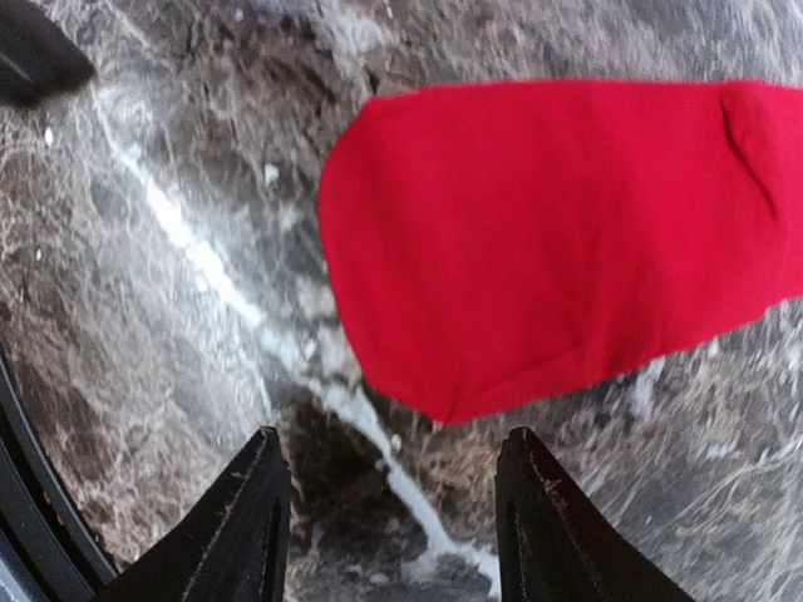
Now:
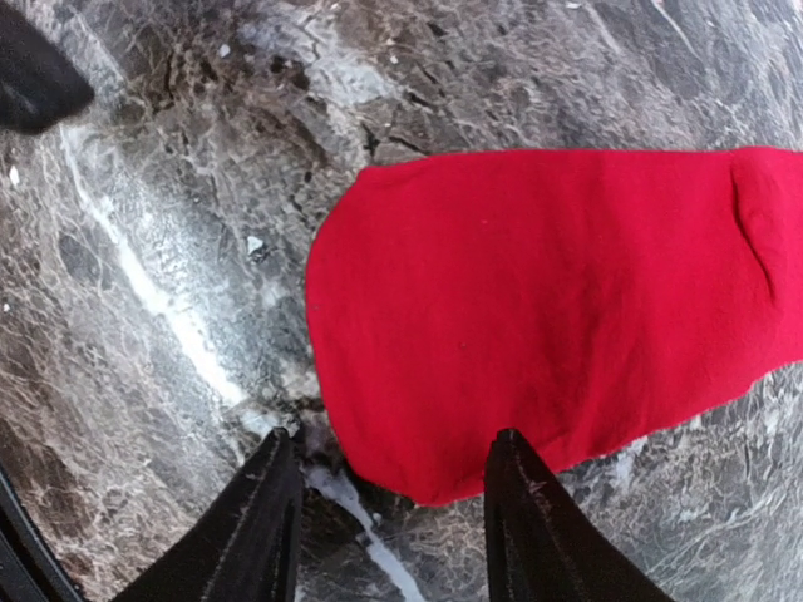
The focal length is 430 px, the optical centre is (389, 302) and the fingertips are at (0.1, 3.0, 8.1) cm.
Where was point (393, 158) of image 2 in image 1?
[394, 93]
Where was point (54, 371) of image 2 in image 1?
[82, 310]
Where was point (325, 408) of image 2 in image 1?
[341, 324]
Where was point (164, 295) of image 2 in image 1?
[189, 226]
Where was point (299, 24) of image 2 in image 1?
out of view
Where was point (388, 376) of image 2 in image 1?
[400, 288]
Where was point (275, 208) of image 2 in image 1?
[289, 142]
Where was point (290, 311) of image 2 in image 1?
[305, 233]
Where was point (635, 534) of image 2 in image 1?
[662, 470]
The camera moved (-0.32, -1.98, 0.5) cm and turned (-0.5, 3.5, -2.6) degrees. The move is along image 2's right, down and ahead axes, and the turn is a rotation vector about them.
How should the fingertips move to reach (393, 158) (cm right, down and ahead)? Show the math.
Match in image 1: (394, 93)
Lens distortion: too large to triangulate
Depth ≈ 9.1 cm
Right of the camera ≈ 0.1 cm
Down from the camera ≈ -3.2 cm
From the fingertips = (right, down, depth) - fingertips = (0.1, -3.2, 9.1) - (0.1, 3.0, 8.1) = (0.0, -6.2, 1.0) cm
Between the fingers? no
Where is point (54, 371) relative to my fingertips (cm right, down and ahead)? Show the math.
Match in image 1: (82, 310)
Lens distortion: too large to triangulate
Depth ≈ 8.4 cm
Right of the camera ≈ -8.3 cm
Down from the camera ≈ 1.7 cm
From the fingertips = (right, down, depth) - fingertips = (-8.3, 1.7, 8.4) - (0.1, 3.0, 8.1) = (-8.4, -1.3, 0.3) cm
Between the fingers? no
